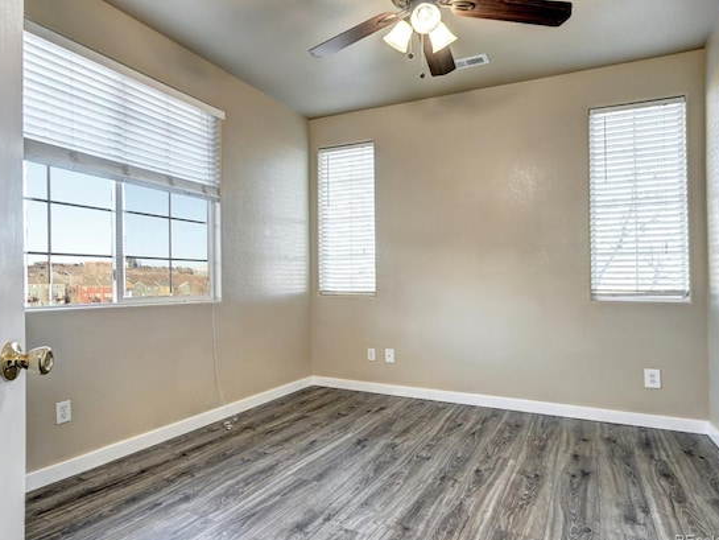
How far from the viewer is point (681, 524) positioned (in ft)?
6.82

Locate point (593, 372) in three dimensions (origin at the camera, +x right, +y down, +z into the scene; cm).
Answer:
(179, 79, 358)

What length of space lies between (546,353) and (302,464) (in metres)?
2.16

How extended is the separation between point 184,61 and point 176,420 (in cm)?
249

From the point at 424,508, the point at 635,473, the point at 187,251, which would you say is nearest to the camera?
the point at 424,508

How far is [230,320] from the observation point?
11.7 feet

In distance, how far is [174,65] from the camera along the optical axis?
3.05 m

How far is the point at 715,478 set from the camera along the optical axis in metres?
2.55

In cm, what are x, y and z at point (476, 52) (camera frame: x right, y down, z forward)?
(82, -154, 326)

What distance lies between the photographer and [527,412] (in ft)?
12.3

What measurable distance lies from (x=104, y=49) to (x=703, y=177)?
3981mm

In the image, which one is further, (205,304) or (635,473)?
(205,304)

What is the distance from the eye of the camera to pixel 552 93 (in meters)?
3.71

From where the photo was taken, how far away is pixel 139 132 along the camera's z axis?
9.26 ft

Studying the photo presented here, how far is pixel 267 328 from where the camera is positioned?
397 cm

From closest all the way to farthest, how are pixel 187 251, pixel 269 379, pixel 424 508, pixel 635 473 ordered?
pixel 424 508 → pixel 635 473 → pixel 187 251 → pixel 269 379

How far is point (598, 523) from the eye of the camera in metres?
2.08

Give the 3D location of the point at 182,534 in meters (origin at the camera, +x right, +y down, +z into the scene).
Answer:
(-0.76, 1.13, 1.92)

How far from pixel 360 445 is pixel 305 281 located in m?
1.97

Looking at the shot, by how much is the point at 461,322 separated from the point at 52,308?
119 inches

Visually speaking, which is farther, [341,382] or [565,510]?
[341,382]

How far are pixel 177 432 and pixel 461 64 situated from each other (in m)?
3.33
